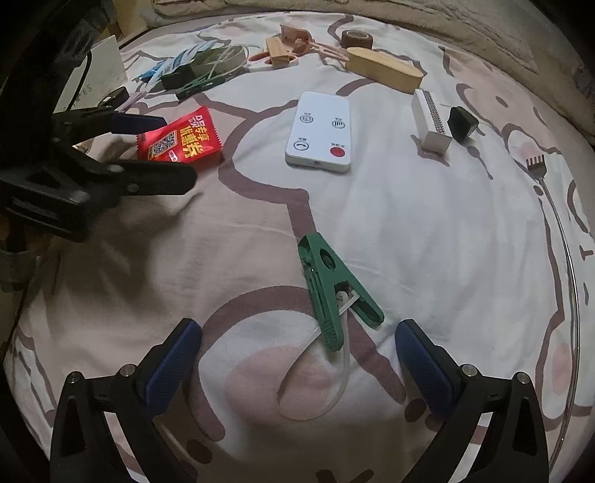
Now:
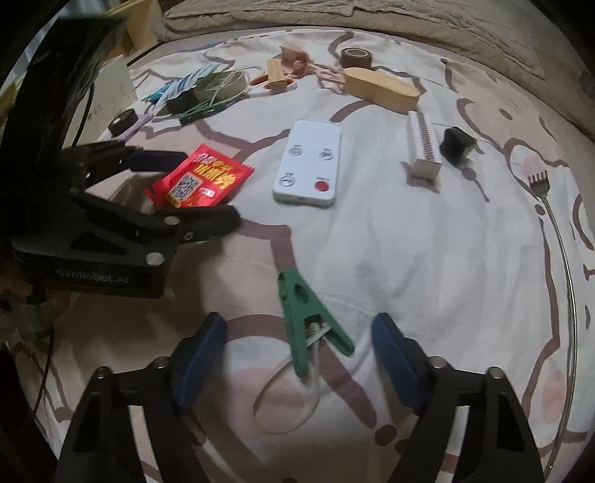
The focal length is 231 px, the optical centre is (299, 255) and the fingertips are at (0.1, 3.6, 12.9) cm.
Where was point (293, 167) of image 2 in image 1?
[306, 133]
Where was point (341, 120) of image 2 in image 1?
[347, 94]
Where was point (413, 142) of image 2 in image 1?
[423, 116]
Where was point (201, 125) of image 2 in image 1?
[200, 97]
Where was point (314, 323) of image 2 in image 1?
[341, 292]
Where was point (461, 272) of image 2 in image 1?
[475, 241]
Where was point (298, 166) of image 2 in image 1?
[310, 132]
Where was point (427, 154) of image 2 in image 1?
[438, 128]
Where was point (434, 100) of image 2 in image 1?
[435, 83]
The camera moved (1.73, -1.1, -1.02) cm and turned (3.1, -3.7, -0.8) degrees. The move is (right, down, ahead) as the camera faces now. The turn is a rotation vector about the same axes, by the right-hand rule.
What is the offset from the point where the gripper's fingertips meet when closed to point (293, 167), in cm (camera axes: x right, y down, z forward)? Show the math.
Match in image 1: (306, 133)
Lens distortion: large, but it mostly cancels out here
Without the rotation = (306, 133) rotated by (-3.1, 3.7, 0.8) degrees = (322, 148)
Parallax in x = 322 − 293 = 29 px
Pixels from centre = 322 − 299 = 23 px
Depth = (focal length × move right − pixels from centre × move ahead) ÷ parallax = (231 × 1.73 − 23 × (-1.02)) ÷ 29 = (399.63 − (-23.46)) ÷ 29 = 423.09 ÷ 29 = 14.6 cm
Right of the camera ≈ -0.4 cm
Down from the camera ≈ -5.9 cm
From the fingertips = (right, down, depth) − fingertips = (-0.4, -5.9, 14.6) − (0.1, 3.6, 12.9) = (-0.5, -9.5, 1.7) cm
Is that point where the fingertips would close? no
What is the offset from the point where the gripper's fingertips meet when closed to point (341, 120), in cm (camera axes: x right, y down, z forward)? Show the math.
Match in image 1: (347, 94)
Lens distortion: too large to triangulate
Depth ≈ 17.4 cm
Right of the camera ≈ 3.7 cm
Down from the camera ≈ -11.9 cm
From the fingertips = (right, down, depth) − fingertips = (3.7, -11.9, 17.4) − (0.1, 3.6, 12.9) = (3.6, -15.5, 4.5) cm
Is that point where the fingertips would close? no
